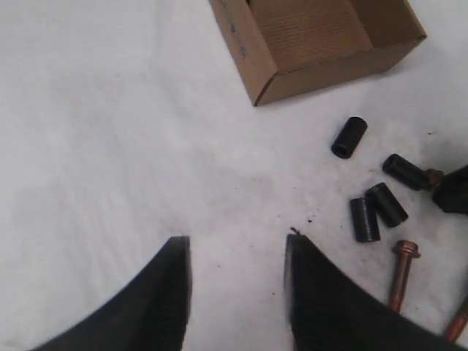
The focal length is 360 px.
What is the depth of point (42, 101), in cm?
26.3
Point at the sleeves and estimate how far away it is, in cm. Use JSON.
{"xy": [349, 136], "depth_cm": 30.0}
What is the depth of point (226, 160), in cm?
28.2
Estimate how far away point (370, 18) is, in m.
0.352
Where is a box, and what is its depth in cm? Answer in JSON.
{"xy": [267, 81], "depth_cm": 27.0}
